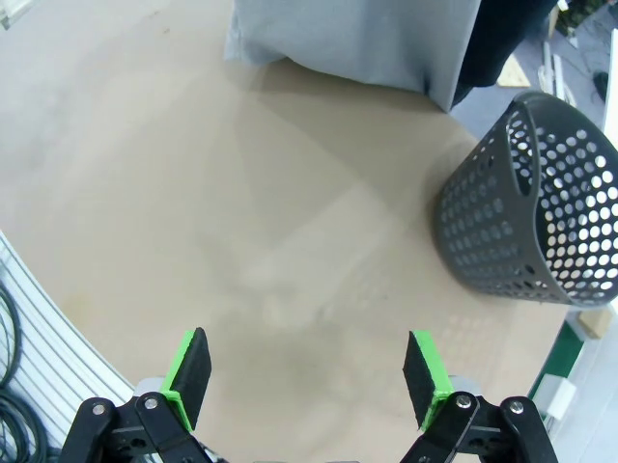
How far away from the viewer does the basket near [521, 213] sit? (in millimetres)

roughly 250 mm

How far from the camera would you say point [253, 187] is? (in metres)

roughly 0.425 m

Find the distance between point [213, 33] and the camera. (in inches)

roughly 18.3 in

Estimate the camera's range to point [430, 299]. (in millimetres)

roughly 434 mm

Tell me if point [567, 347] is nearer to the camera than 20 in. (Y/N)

N

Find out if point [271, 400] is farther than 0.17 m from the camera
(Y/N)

Y

